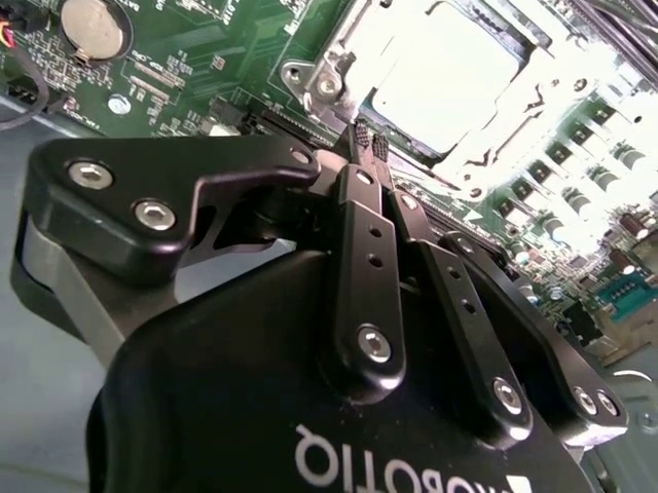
i need the depth for the chip at <442, 72>
(Unit: cm) Number only.
14.5
the depth at the cover at <329, 72> in cm? Number only.
14.7
Could you work out the distance between the cover at <329, 72> and the chip at <442, 72> in cm? Number only.
4.1
